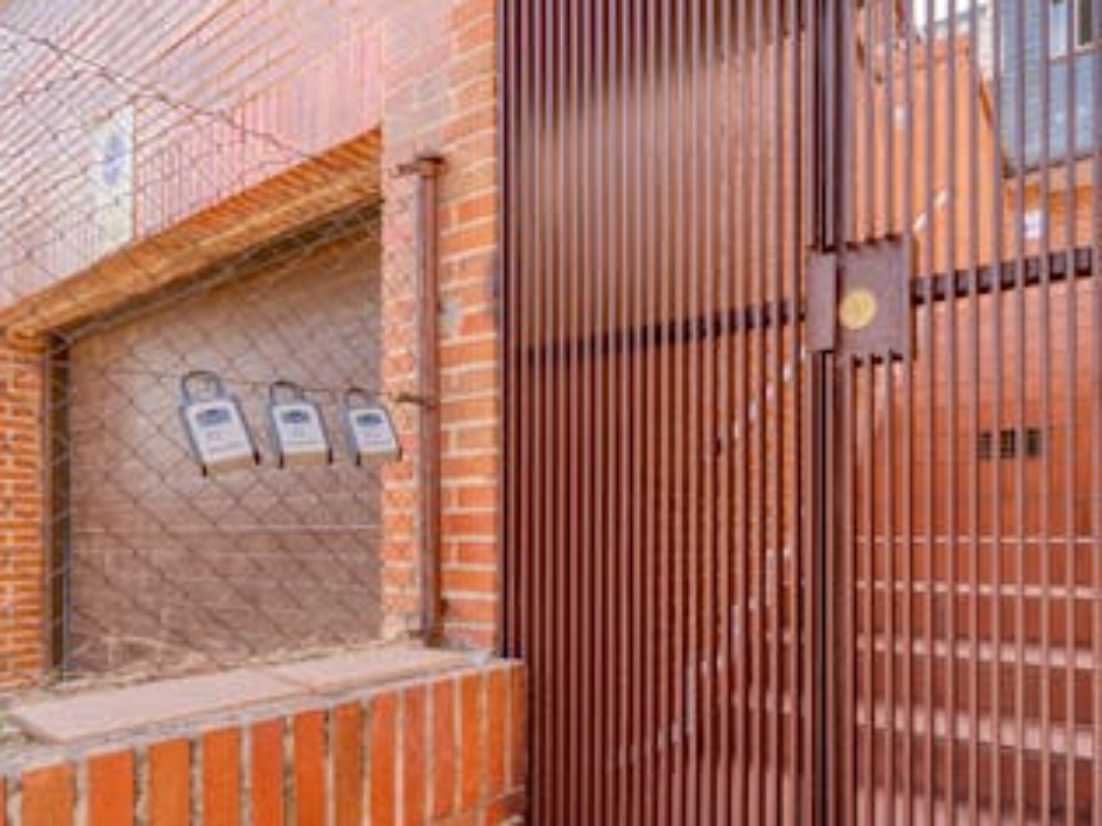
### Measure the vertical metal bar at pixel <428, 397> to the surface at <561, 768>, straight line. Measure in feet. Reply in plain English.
It comes to 2.6 feet.

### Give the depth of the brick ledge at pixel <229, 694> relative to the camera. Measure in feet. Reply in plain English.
Roughly 4.4 feet from the viewpoint.

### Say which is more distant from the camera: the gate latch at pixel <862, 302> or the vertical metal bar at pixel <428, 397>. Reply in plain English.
My answer is the vertical metal bar.

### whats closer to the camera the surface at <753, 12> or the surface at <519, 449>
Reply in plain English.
The surface at <753, 12> is the nearer one.

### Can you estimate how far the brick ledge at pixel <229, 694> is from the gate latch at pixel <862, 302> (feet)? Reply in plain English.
I'd say 3.7 feet.

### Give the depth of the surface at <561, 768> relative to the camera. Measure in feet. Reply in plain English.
Close to 5.5 feet.

